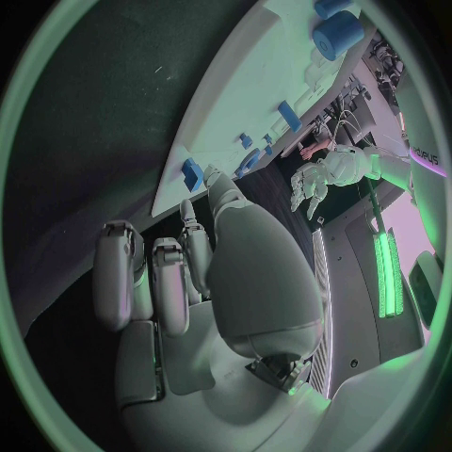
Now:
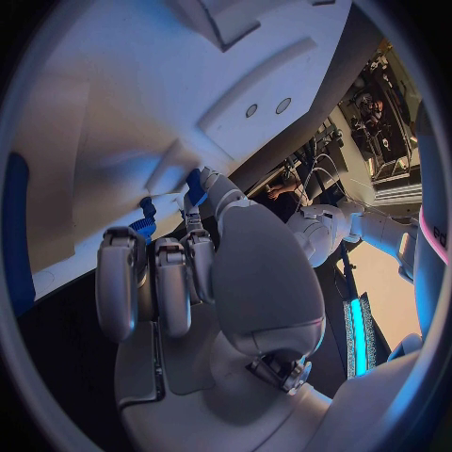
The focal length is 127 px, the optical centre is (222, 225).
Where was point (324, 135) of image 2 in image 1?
[350, 89]
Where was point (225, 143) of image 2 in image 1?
[299, 110]
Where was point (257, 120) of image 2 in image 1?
[310, 99]
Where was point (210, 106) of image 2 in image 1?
[299, 97]
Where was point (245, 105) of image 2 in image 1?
[309, 96]
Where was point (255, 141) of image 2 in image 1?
[306, 108]
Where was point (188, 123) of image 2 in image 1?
[293, 103]
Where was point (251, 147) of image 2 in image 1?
[304, 110]
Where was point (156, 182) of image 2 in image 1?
[278, 124]
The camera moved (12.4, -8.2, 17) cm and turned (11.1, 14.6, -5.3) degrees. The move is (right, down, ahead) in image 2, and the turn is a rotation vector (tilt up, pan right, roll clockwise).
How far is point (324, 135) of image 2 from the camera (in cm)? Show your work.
In image 1: (350, 89)
Lens distortion: too large to triangulate
Depth by eye ≈ 95.2 cm
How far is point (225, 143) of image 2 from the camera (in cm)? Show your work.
In image 1: (299, 110)
Lens distortion: too large to triangulate
Depth by eye ≈ 11.8 cm
